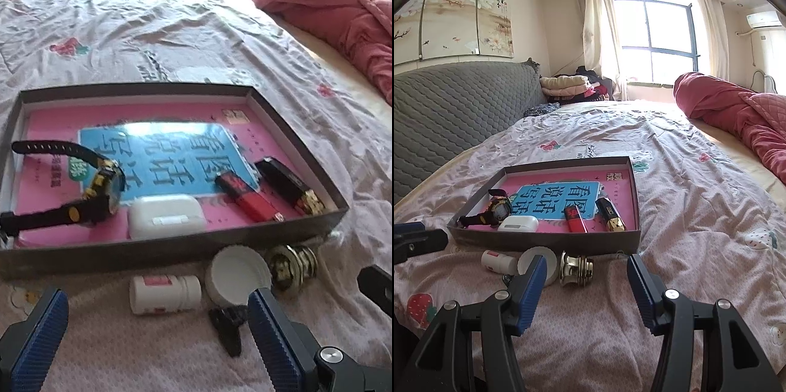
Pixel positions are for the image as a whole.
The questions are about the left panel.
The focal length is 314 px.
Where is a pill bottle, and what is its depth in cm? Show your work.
Pixel: (165, 294)
Edge pixels: (129, 296), (201, 293)
Span in pixels = sqrt((201 - 129)^2 + (296 - 293)^2) = 72 px
True span ≈ 5.0 cm
Distance = focal length * true span / span in pixels = 314 * 5.0 / 72 = 21.8 cm
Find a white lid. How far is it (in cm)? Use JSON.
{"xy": [237, 276], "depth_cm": 22.8}
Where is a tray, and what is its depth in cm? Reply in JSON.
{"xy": [166, 245], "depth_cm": 21.6}
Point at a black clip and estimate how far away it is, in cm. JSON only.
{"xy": [229, 327], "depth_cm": 20.0}
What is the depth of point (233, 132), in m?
0.363
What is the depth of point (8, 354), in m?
0.074
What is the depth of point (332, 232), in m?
0.279
